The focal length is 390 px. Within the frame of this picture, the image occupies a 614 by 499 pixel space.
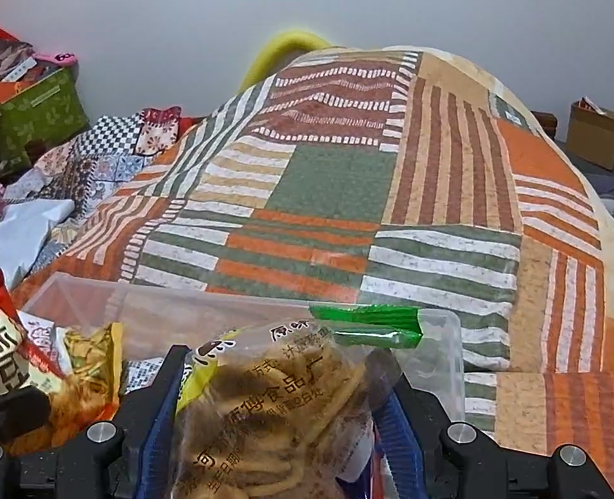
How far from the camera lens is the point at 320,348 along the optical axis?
0.329 ft

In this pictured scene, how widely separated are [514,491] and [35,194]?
3.518ft

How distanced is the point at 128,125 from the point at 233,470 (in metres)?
0.980

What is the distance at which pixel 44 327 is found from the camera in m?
0.196

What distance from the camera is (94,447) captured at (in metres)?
0.064

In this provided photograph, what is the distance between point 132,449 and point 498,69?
154.5 cm

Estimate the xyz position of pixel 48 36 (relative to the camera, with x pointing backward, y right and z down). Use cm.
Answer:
(-131.1, -114.1, -98.4)

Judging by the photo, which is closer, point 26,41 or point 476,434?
point 476,434

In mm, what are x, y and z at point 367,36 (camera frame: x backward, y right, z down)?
(-1243, 226, -751)

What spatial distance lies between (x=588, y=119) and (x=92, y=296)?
1.378 meters

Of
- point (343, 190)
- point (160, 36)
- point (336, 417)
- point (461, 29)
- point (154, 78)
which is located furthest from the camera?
point (154, 78)

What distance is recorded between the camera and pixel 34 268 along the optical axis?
591 mm

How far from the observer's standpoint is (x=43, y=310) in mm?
219

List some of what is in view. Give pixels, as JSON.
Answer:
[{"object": "clear biscuit bag", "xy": [262, 451]}]

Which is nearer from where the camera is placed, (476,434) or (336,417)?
(476,434)

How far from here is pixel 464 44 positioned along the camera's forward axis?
1.193 metres

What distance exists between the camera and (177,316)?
218 millimetres

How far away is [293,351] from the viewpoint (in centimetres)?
10.1
